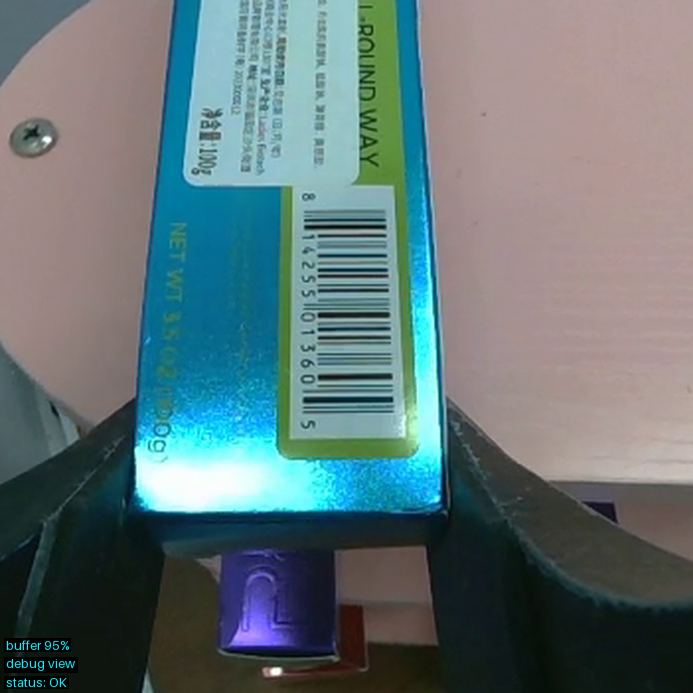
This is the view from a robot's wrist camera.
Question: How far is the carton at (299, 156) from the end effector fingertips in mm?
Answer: 48 millimetres

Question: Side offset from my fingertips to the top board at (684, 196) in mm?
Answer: right 97 millimetres

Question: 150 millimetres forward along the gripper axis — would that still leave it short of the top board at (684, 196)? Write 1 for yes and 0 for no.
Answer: 0

